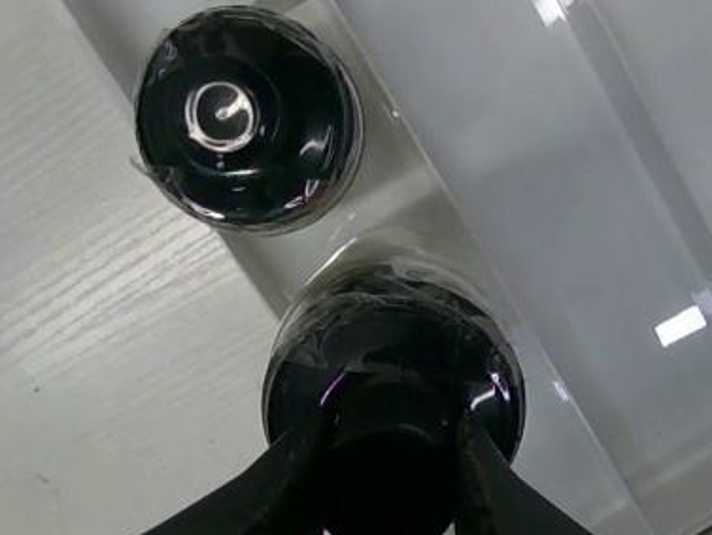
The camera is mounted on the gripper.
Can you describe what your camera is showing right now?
I see two round, dark, glossy objects with clear edges, one of them by my black gripper, along with a pale grey plastic surface and a light wood-grain tabletop.

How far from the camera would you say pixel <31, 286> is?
I'd say 32 cm.

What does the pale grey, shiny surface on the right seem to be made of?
It seems to be made of plastic.

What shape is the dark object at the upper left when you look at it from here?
It looks round.

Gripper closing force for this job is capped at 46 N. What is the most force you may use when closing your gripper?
I may use at most 46 N.

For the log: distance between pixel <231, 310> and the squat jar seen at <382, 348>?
Estimated: 17 cm.

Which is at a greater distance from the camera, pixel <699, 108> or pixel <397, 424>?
Pixel <699, 108> is further.

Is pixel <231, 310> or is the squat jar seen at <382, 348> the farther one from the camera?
Pixel <231, 310> lies farther out.

